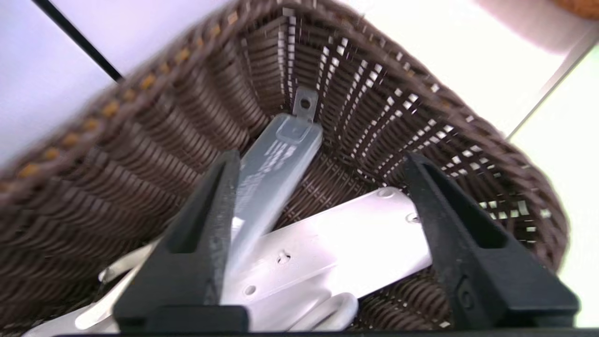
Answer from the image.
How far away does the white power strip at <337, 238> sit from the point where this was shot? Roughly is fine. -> 170 mm
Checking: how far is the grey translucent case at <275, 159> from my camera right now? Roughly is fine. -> 188 mm
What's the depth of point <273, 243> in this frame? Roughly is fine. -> 180 mm
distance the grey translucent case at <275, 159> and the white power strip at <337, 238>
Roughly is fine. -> 60 mm
